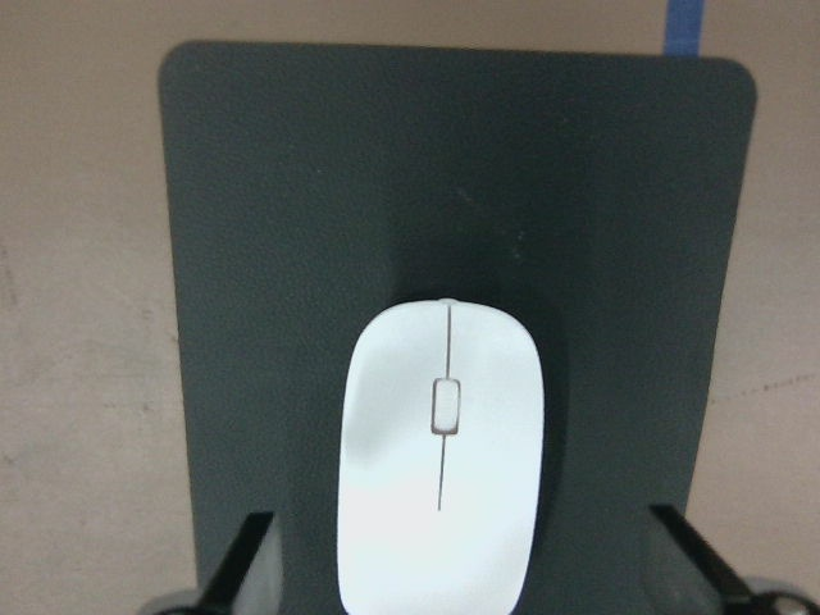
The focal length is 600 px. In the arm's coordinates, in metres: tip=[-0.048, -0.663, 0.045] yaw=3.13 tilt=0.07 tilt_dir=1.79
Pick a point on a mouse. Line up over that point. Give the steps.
Mouse: at (442, 413)
Where the gripper would land: (451, 494)
Error right in the picture ≈ -0.002 m
Error up in the picture ≈ 0.024 m
Picture right, in the arm's axes = (cos(yaw), sin(yaw)) = (cos(3.13), sin(3.13)) = (-1.000, 0.012)
Picture up, in the arm's axes = (-sin(yaw), cos(yaw)) = (-0.012, -1.000)
Move = error right × picture right + error up × picture up = -0.002 × (-1.000, 0.012) + 0.024 × (-0.012, -1.000) = (0.002, -0.024) m
New position = tip + move = (-0.048, -0.663) + (0.002, -0.024) = (-0.046, -0.687) m
Distance to move = √(0.002² + (-0.024)²) = 0.024 m
Lined up already (within 0.02 m)? 0.024 ≥ 0.02, so no
